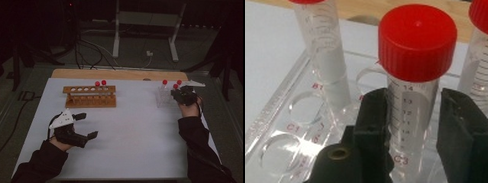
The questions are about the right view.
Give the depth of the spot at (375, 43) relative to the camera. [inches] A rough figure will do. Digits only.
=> 10
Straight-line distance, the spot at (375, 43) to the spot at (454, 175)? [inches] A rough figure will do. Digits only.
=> 7
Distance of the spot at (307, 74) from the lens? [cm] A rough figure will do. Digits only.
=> 13
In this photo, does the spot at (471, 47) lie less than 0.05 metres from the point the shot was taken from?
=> no
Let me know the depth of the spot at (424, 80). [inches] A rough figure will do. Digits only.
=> 2
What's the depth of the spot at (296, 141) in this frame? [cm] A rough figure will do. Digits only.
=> 13
